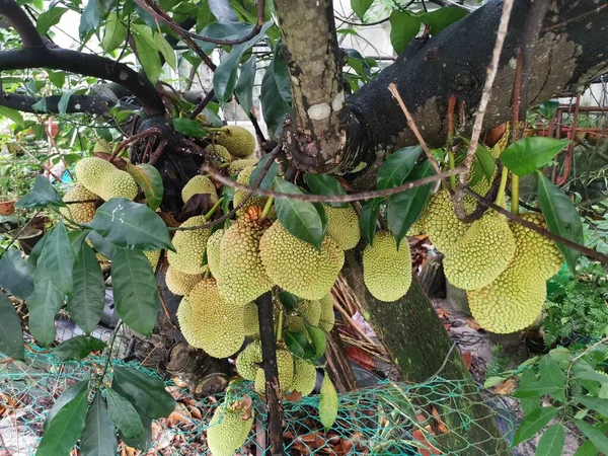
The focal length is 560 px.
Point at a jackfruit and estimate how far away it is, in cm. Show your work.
Position in the image: (243, 260)
Opposite edges: (239, 305), (249, 208)
Span in pixels = √((249 − 239)² + (305 − 208)²) = 98 px
True span ≈ 20.6 cm
Distance from the camera = focal length × true span ÷ span in pixels = 560 × 20.6 ÷ 98 = 117.7 cm
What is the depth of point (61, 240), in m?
0.990
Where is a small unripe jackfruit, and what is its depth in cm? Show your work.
Position in the image: (300, 262)
Opposite edges: (259, 243), (334, 280)
Span in pixels = √((334 − 259)² + (280 − 243)²) = 84 px
True span ≈ 17.0 cm
Distance from the camera = focal length × true span ÷ span in pixels = 560 × 17.0 ÷ 84 = 113.3 cm
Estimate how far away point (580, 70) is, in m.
1.028
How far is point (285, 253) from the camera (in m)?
1.135
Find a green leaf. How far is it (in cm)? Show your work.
Position in the image: (560, 218)
Opposite edges: (541, 172), (575, 271)
Span in pixels = √((575 − 541)² + (271 − 172)²) = 105 px
True span ≈ 17.2 cm
Distance from the camera = focal length × true span ÷ span in pixels = 560 × 17.2 ÷ 105 = 91.7 cm
